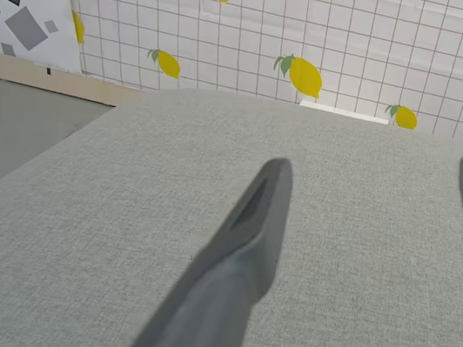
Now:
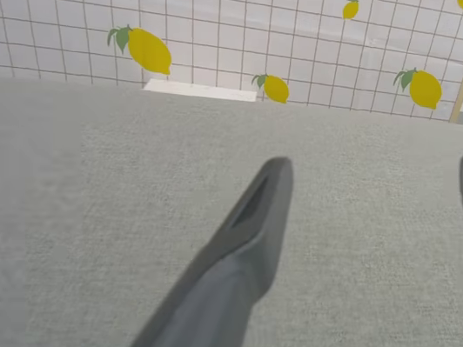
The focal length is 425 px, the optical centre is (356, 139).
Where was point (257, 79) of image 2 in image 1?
[390, 109]
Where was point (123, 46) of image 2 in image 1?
[285, 71]
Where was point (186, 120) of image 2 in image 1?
[371, 138]
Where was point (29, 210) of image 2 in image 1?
hidden
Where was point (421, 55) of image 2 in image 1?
out of view
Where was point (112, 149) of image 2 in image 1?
[326, 154]
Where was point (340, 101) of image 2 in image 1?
out of view
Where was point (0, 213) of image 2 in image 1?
hidden
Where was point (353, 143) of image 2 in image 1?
out of view
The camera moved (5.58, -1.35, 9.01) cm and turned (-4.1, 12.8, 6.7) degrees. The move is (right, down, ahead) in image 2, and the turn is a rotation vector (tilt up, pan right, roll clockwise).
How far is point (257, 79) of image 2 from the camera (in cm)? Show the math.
Match in image 1: (390, 109)
Lens distortion: small
Corrected for the turn = (390, 109) rotated by (4.1, -12.8, -6.7) degrees = (289, 80)
Disparity in x = 289 - 257 = 32 px
Pixels from centre = 289 - 356 = -67 px
Depth = (focal length * move right - pixels from centre * move ahead) / disparity = (425 * 5.58 - (-67) * 9.01) / 32 = (2371.5 - (-603.67)) / 32 = 2975.17 / 32 = 93.0 cm
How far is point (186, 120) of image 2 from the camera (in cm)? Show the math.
Match in image 1: (371, 138)
Lens distortion: small
Corrected for the turn = (371, 138) rotated by (4.1, -12.8, -6.7) degrees = (273, 111)
Disparity in x = 273 - 186 = 87 px
Pixels from centre = 273 - 356 = -83 px
Depth = (focal length * move right - pixels from centre * move ahead) / disparity = (425 * 5.58 - (-83) * 9.01) / 87 = (2371.5 - (-747.83)) / 87 = 3119.33 / 87 = 35.9 cm
